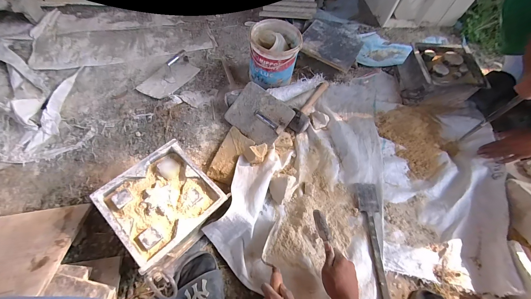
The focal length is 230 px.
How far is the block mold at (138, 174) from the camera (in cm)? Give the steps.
Opposite edges: (133, 259), (230, 194)
Actual size ≈ 30.0 cm
Size in pixels = √((230 - 133)² + (259 - 194)²) = 117 px
Distance = focal length × actual size / size in pixels = 230 × 30.0 / 117 = 59.0 cm
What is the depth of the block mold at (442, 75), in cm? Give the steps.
Opposite edges: (396, 78), (477, 61)
Actual size ≈ 33.8 cm
Size in pixels = √((477 - 396)² + (78 - 61)²) = 83 px
Distance = focal length × actual size / size in pixels = 230 × 33.8 / 83 = 93.7 cm
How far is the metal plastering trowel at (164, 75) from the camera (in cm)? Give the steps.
Opposite edges: (138, 91), (185, 51)
Actual size ≈ 24.0 cm
Size in pixels = √((185 - 138)² + (91 - 51)²) = 62 px
Distance = focal length × actual size / size in pixels = 230 × 24.0 / 62 = 89.0 cm
